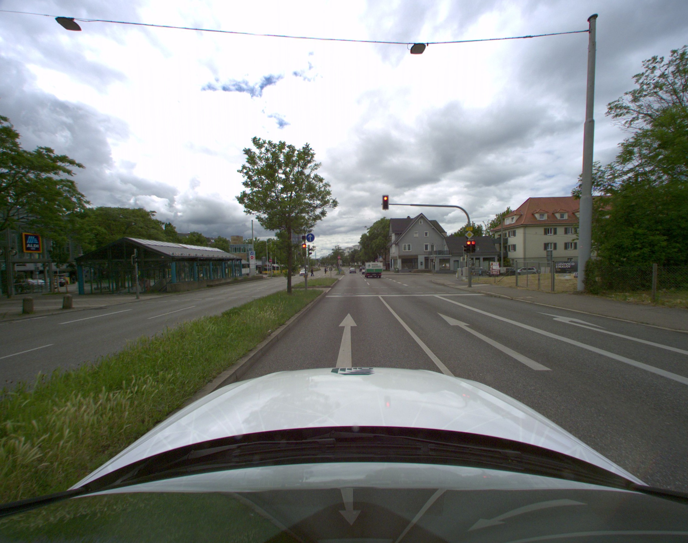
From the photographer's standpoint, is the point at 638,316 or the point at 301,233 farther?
the point at 301,233

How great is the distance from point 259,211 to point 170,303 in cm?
788

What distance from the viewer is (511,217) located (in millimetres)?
53135

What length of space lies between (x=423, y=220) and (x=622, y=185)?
138 feet

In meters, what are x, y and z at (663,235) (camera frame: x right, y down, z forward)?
(13.47, -1.48, 11.03)

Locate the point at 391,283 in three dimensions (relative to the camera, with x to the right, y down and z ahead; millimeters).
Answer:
(3878, 1220, 23391)

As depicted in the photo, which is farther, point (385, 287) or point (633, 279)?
point (385, 287)

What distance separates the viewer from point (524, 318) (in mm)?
7547

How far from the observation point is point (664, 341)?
514 cm

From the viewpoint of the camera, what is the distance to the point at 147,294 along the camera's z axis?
2009cm

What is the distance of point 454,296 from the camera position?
13491mm

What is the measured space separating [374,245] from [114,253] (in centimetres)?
5299

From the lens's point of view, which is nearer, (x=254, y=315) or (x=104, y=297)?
(x=254, y=315)

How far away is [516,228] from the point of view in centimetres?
5093

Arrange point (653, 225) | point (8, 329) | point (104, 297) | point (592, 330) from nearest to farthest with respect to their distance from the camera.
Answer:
point (592, 330)
point (8, 329)
point (653, 225)
point (104, 297)

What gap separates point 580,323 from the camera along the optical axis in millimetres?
6730

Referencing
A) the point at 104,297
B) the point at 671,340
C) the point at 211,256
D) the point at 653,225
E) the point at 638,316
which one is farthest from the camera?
the point at 211,256

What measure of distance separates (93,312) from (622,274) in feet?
77.6

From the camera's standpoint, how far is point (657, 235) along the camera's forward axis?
1048 cm

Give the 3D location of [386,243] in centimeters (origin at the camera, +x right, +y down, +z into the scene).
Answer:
(1007, -691, 6797)

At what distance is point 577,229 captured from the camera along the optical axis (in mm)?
11758

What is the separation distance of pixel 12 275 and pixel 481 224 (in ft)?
229

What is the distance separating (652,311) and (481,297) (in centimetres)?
575
